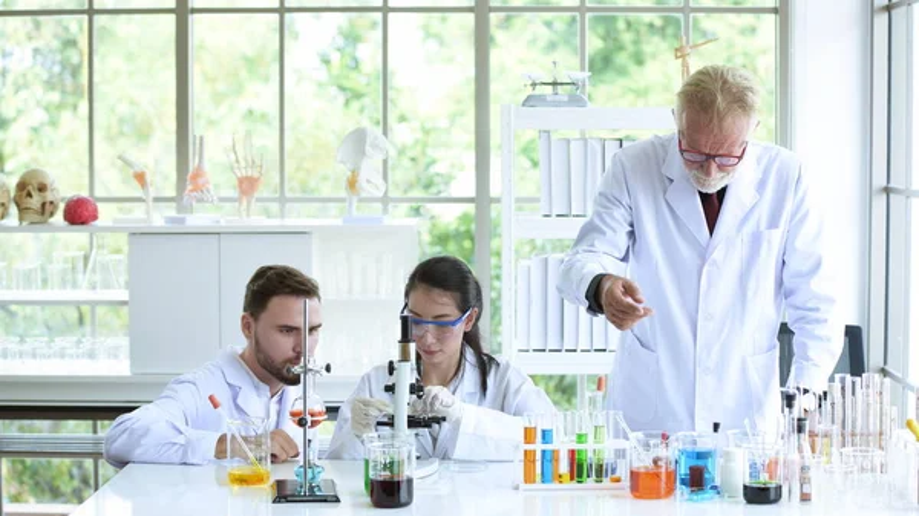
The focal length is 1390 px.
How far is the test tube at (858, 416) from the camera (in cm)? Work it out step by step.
Edges: (856, 376), (859, 446)
True span ≈ 15.2 cm
Apparent span = √((859 - 856)² + (446 - 376)²) = 70 px
Depth = focal length · true span / apparent span = 1390 · 15.2 / 70 = 301.8 cm
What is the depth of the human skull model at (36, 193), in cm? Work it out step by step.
Edges: (36, 168), (36, 224)
True span ≈ 20.5 cm
Apparent span = 224 - 168 = 56 px
Depth = focal length · true span / apparent span = 1390 · 20.5 / 56 = 508.8 cm
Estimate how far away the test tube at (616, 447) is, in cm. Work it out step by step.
Edges: (617, 411), (619, 482)
True span ≈ 14.8 cm
Apparent span = √((619 - 617)² + (482 - 411)²) = 71 px
Depth = focal length · true span / apparent span = 1390 · 14.8 / 71 = 289.7 cm
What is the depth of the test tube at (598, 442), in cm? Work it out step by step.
Edges: (599, 411), (598, 483)
True span ≈ 14.8 cm
Apparent span = √((599 - 598)² + (483 - 411)²) = 72 px
Depth = focal length · true span / apparent span = 1390 · 14.8 / 72 = 285.7 cm
